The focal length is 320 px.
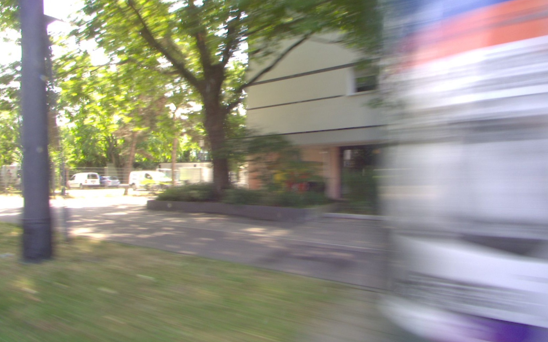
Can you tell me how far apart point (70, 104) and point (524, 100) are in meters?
17.4

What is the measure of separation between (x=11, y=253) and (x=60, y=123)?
8.61ft

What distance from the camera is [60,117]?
676 cm

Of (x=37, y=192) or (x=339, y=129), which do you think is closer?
(x=37, y=192)

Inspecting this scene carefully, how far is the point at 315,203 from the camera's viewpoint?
9.63 m

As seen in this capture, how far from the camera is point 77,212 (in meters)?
11.2

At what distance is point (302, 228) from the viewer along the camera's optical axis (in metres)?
7.76

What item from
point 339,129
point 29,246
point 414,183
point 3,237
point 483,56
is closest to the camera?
point 483,56

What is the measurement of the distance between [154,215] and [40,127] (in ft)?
16.6

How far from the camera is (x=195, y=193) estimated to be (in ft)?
35.1

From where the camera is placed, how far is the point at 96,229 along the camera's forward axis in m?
8.06

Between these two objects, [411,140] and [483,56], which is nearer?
[483,56]

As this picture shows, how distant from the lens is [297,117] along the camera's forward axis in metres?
16.8

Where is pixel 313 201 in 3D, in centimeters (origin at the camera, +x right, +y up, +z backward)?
(119, -89, -961)

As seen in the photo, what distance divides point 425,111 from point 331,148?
13978 mm

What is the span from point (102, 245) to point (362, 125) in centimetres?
1200

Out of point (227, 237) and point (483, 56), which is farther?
point (227, 237)

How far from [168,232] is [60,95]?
359 centimetres

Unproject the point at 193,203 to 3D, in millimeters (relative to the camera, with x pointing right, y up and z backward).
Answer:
(-2726, -1055, -10857)

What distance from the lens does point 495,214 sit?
164cm

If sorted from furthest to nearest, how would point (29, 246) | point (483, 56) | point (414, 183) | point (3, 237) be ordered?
1. point (3, 237)
2. point (29, 246)
3. point (414, 183)
4. point (483, 56)

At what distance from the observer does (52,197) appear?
5.58 m

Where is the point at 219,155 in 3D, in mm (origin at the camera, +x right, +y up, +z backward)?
(-1722, 475, -10265)
